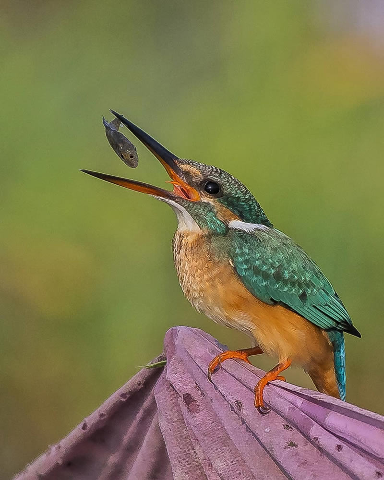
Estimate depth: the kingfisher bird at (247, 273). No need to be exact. In camera coordinates, the kingfisher bird at (247, 273) has a depth of 33cm.
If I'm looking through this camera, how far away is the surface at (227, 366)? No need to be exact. Looking through the camera, the surface at (227, 366) is about 32cm away.
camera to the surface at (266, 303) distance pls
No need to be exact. The surface at (266, 303) appears at a camera distance of 34cm.
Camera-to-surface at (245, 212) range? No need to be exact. The surface at (245, 212) sits 35cm from the camera.
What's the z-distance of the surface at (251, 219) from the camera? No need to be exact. Looking through the camera, the surface at (251, 219) is about 35cm away.
